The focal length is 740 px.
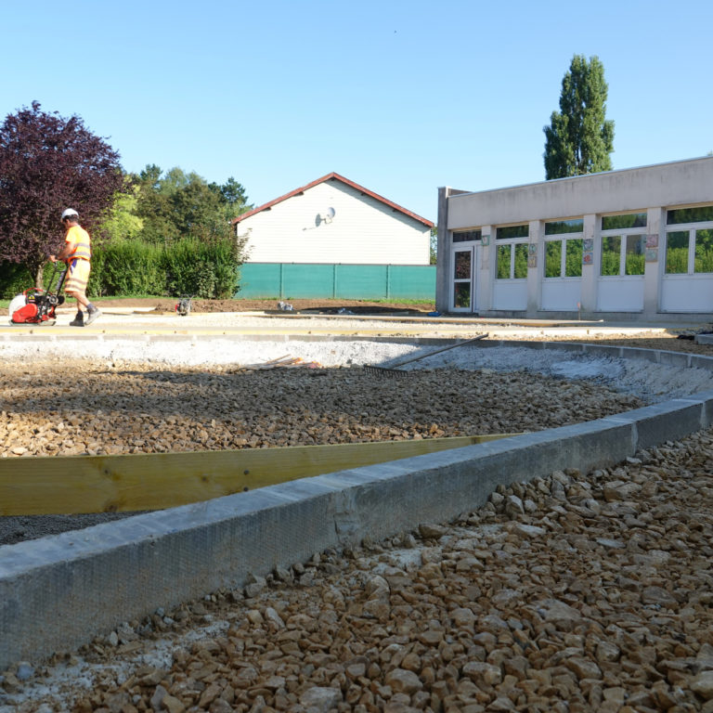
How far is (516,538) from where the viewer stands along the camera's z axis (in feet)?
9.41

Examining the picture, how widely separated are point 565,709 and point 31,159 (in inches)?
1101

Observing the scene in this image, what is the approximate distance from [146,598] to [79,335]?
9925 mm

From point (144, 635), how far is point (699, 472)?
3033 millimetres

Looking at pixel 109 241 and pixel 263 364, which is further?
pixel 109 241

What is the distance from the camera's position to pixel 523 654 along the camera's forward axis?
1.96 meters

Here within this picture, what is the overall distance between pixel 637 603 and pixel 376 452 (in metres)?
1.72

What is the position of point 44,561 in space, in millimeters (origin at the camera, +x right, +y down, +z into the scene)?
(-826, 542, 1958)

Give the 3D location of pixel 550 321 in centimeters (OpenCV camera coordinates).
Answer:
(481, -86, 1839)

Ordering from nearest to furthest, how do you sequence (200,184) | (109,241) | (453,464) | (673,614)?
(673,614), (453,464), (109,241), (200,184)

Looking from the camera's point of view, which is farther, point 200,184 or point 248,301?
point 200,184

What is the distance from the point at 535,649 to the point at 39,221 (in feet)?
88.0

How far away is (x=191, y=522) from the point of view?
2.30 m

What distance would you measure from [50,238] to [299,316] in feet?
34.6

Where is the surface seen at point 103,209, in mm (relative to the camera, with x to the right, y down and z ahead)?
(-9682, -5632, 28328)

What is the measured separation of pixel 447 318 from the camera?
20.1 meters

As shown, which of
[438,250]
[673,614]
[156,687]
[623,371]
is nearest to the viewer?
[156,687]

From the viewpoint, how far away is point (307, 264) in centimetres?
3609

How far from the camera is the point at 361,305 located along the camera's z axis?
30.4m

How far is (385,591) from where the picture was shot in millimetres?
2377

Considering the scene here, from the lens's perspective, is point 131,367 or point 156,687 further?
point 131,367

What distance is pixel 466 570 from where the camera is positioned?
255 cm

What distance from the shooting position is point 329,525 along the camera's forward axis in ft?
8.79
